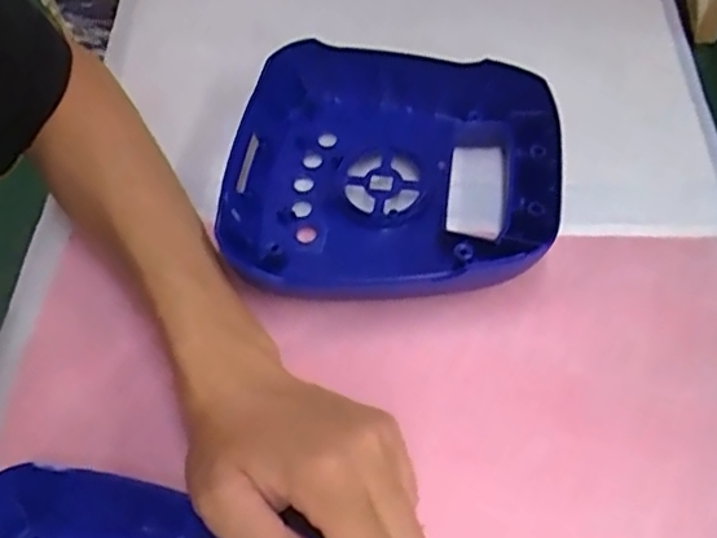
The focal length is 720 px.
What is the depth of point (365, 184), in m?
0.388
